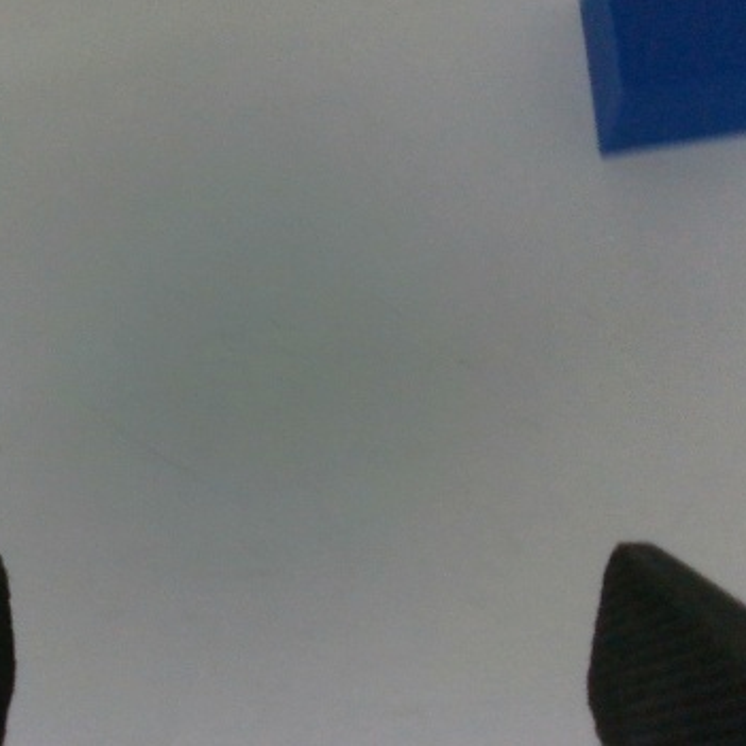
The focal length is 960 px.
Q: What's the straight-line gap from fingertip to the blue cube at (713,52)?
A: 18.8 cm
